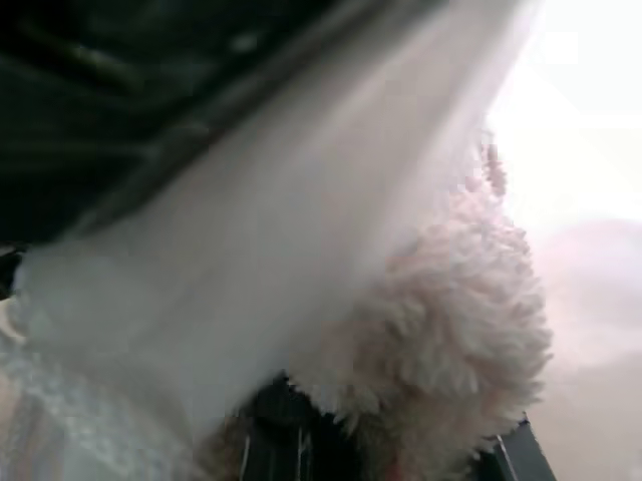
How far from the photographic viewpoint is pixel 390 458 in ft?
0.19

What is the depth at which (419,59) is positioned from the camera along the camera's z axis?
0.09 m

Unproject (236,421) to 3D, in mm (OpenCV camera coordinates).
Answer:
(-13, 31, 68)

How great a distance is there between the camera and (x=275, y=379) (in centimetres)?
6.5

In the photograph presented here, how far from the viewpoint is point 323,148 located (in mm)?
80

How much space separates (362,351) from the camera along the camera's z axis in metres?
0.06

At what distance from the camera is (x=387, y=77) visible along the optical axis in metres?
0.08

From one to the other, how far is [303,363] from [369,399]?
0.01 meters

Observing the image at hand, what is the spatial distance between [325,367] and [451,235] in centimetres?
2.8

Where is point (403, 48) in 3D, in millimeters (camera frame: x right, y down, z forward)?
(20, -42, 87)

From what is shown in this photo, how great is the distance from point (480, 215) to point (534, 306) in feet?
0.05

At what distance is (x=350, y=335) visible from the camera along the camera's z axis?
0.06m

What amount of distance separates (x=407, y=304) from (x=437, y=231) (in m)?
0.01

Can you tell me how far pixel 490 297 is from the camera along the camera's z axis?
56mm

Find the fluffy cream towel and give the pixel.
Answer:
(441, 342)
